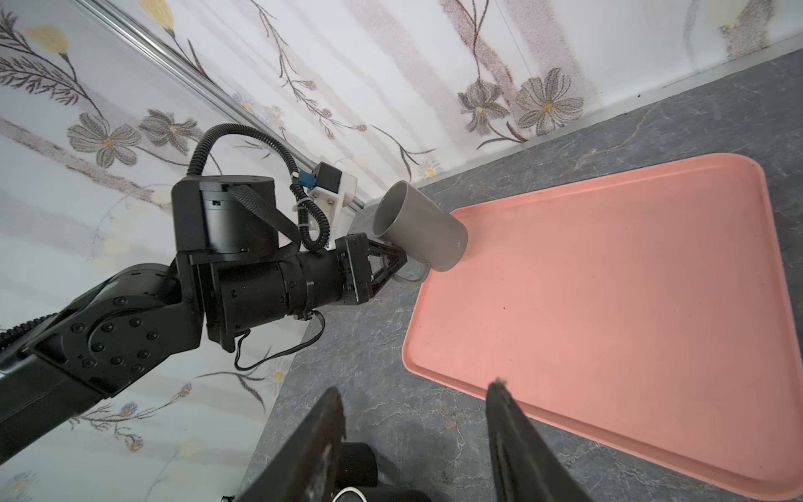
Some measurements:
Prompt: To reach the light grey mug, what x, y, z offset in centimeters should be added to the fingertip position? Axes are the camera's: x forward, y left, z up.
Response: (25.5, 0.0, 7.3)

